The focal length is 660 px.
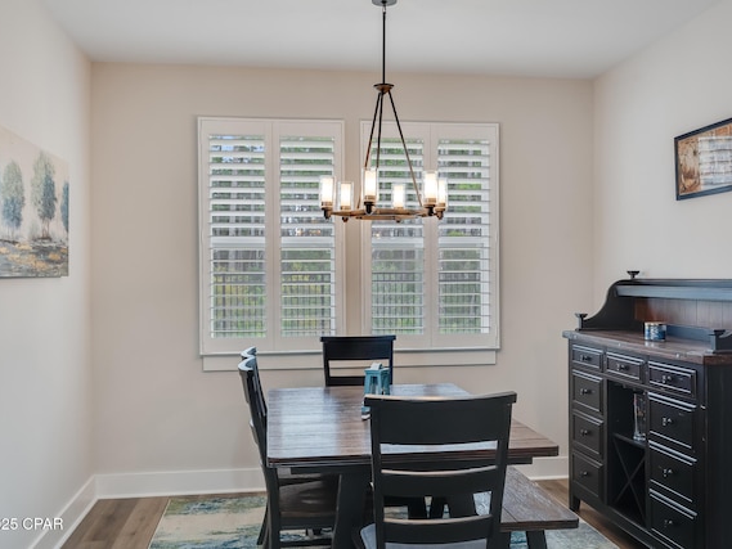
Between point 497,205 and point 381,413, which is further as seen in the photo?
point 497,205

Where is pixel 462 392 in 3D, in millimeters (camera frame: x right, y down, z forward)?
(502, 616, 3430)

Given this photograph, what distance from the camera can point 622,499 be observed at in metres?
3.55

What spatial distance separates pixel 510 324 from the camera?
4.61m

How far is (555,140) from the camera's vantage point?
4.65 metres

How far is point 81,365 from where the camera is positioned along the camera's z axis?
4079 millimetres

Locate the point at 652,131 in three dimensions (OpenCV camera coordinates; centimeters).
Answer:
(172, -86, 394)

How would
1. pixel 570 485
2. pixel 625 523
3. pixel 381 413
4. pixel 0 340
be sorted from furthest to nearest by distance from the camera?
pixel 570 485 > pixel 625 523 > pixel 0 340 > pixel 381 413

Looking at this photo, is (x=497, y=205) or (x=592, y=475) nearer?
(x=592, y=475)

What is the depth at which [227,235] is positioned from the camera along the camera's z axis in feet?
14.3

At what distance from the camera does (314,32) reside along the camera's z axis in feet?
12.4

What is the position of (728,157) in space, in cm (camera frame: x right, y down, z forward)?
(179, -58, 321)

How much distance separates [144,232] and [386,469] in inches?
106

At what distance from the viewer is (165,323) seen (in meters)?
4.37

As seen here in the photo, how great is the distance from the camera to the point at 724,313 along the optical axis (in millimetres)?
3237

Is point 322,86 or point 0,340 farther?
point 322,86

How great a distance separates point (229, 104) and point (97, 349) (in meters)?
1.81

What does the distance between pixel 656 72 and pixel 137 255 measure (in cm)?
342

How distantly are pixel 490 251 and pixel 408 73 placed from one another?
1.34 meters

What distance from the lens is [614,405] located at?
3.55m

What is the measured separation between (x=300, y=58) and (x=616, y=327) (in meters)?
2.57

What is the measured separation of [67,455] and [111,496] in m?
0.68

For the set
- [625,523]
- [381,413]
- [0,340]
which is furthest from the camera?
[625,523]
